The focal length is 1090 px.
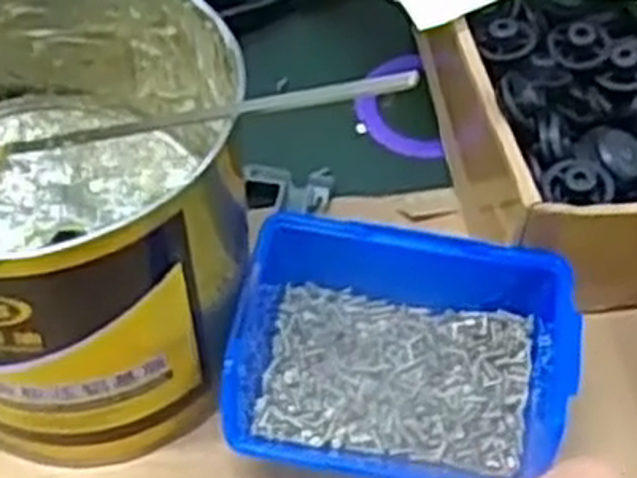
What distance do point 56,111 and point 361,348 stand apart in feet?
0.46

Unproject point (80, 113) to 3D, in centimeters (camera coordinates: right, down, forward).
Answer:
(-8.7, -4.6, 39.9)

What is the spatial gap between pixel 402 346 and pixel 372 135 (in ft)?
0.37

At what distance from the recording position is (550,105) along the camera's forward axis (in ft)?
1.27

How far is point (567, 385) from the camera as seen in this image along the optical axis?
35.2 centimetres

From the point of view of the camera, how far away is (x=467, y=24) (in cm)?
40.8

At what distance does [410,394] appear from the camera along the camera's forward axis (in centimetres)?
38.3

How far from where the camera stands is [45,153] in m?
0.39

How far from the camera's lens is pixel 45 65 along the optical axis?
0.39m

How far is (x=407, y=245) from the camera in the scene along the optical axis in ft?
1.25

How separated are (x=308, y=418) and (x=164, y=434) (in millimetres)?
51

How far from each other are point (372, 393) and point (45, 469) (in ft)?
0.38

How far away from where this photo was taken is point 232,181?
34.3 centimetres

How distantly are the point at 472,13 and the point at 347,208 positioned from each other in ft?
0.32

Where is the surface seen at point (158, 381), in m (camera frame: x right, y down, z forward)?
(-0.051, 0.046, 0.350)

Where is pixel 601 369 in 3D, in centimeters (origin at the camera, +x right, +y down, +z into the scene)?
(10.6, 4.9, 41.0)

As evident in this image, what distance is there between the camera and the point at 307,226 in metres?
0.38

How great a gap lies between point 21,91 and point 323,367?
146 millimetres
